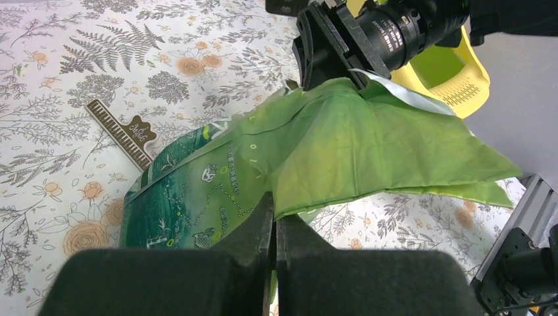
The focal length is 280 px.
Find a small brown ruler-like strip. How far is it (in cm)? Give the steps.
Location: (132, 135)
Endpoints: (113, 140), (139, 116)
Apparent size = √((139 - 113)² + (140 - 116)²) = 35 px
True size ≈ 4.2 cm
Depth = focal length · true size / apparent size = 280 · 4.2 / 35 = 33.6 cm
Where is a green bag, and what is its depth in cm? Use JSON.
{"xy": [335, 144], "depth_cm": 11.6}
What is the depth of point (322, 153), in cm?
11.4
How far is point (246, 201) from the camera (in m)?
0.16
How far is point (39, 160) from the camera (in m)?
0.31
